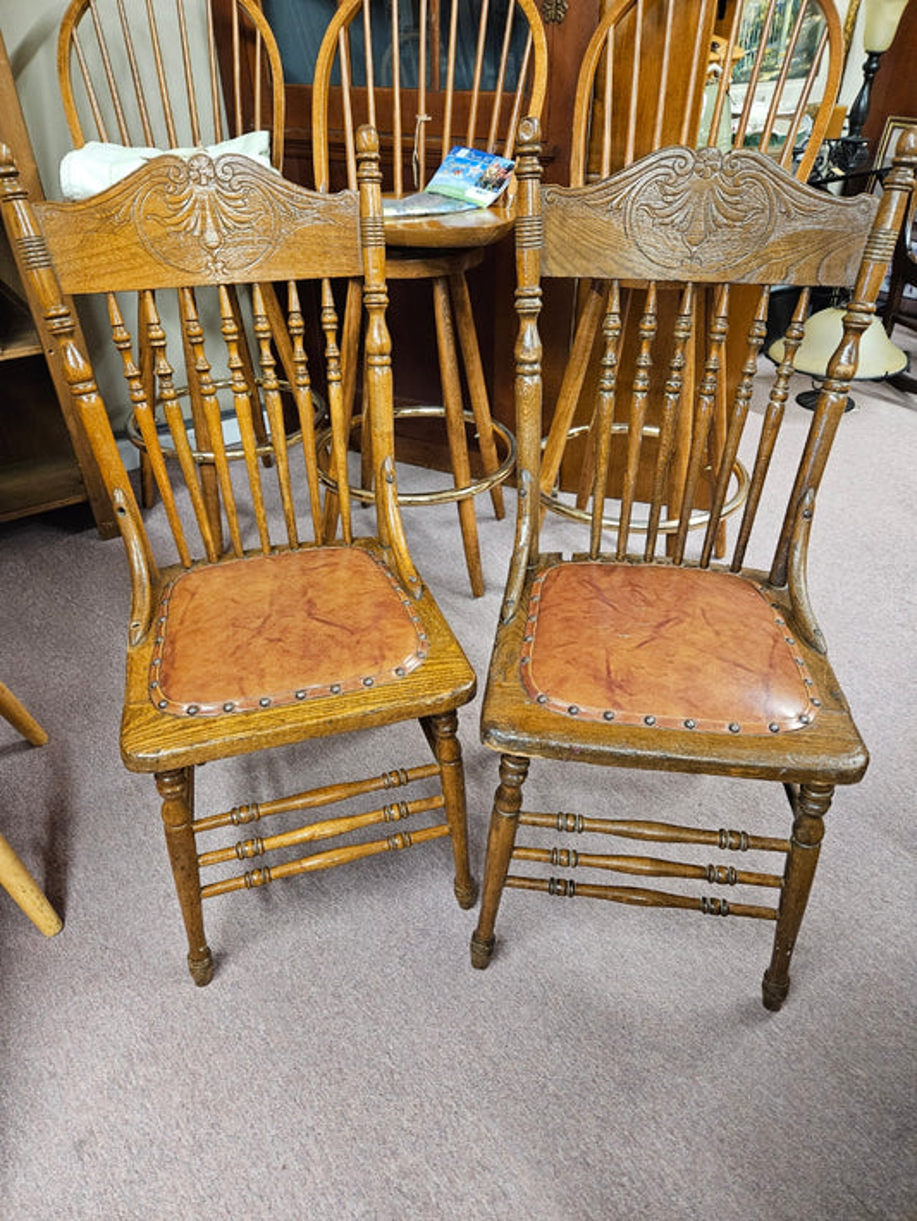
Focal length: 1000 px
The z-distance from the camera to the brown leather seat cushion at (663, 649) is 105.0 centimeters.
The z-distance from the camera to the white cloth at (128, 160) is 148.3 centimeters.
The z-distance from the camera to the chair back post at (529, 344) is 107.7 centimeters.
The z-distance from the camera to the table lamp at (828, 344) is 247.7 centimeters.
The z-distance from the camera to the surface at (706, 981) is 116.4 centimeters.
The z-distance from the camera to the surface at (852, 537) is 195.0 centimeters.
